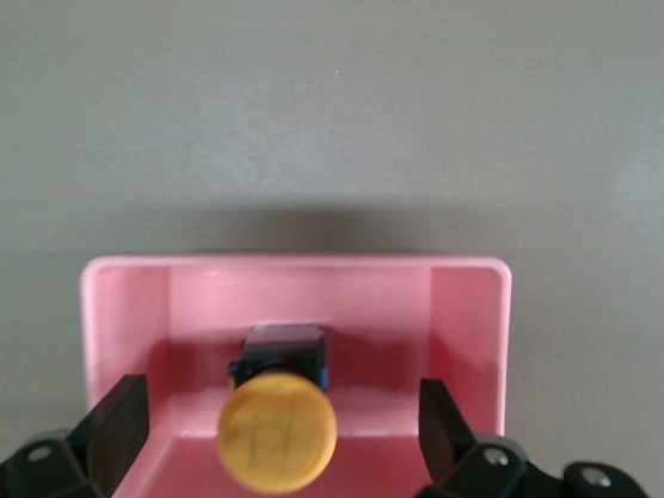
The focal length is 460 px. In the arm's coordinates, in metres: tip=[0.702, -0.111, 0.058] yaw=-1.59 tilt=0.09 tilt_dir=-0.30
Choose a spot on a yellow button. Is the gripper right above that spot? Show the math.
Yellow button: at (277, 431)
Going straight down, the gripper lands at: (287, 389)
Gap right in the image ≈ -0.003 m
Gap up in the image ≈ -0.006 m
Image right, in the arm's axes = (cos(yaw), sin(yaw)) = (cos(-1.59), sin(-1.59)) = (-0.019, -1.000)
Image up, in the arm's axes = (-sin(yaw), cos(yaw)) = (1.000, -0.019)
Move = gap right × image right + gap up × image up = -0.003 × (-0.019, -1.000) + (-0.006) × (1.000, -0.019) = (-0.006, 0.003) m
Goal = tip + move = (0.702, -0.111) + (-0.006, 0.003) = (0.696, -0.108) m
Length of the move = √((-0.006)² + 0.003²) = 0.007 m
Lined up (within 0.02 m)? 0.007 < 0.02, so yes
